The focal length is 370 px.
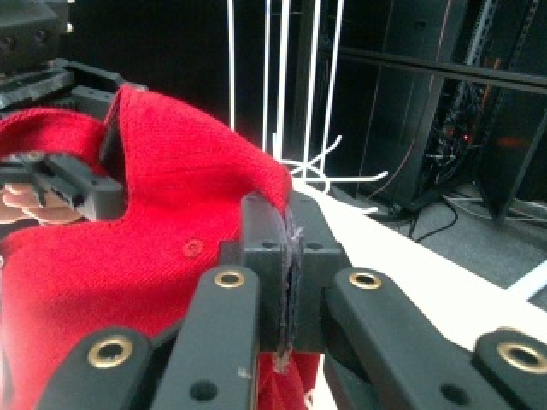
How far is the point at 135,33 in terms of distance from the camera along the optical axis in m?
1.135

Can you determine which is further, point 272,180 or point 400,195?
point 400,195

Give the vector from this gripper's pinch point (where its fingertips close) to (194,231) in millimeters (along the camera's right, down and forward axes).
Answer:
(-24, 2, 7)

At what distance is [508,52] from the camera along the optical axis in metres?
1.854

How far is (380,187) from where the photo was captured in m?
1.895

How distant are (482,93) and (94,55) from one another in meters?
1.783

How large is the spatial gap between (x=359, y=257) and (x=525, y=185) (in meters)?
1.841

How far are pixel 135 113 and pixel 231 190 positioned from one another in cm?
4.4

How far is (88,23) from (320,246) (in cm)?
122.9

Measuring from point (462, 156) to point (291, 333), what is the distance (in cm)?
215.8

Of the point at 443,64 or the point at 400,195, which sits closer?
the point at 443,64

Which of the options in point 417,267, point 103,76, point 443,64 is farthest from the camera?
point 443,64

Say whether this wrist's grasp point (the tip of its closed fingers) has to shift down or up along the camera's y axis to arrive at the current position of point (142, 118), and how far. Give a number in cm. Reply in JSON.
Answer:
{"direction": "up", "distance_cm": 3.7}

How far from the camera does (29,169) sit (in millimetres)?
165

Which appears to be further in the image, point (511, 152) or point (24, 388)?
point (511, 152)

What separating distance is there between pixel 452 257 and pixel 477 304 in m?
1.233

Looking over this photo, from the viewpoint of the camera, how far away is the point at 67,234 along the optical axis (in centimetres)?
10.3

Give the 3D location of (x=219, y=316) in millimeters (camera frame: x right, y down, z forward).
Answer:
(-9, 19, 61)

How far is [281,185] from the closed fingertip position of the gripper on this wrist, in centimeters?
1.5

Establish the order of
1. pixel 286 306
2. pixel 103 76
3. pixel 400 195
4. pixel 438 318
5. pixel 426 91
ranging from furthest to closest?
pixel 400 195
pixel 426 91
pixel 438 318
pixel 103 76
pixel 286 306

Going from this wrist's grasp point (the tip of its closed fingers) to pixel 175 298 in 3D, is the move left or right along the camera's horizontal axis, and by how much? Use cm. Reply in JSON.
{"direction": "left", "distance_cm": 2.8}

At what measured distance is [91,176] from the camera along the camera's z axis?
15.5 centimetres

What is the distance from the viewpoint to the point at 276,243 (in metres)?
0.084

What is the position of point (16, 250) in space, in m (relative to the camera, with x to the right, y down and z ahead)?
(-0.070, 0.012, 0.095)

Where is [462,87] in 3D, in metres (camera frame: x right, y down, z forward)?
(0.906, -0.566, 1.878)

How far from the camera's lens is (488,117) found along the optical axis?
1.974 m

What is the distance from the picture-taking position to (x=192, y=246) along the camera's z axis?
0.115 m
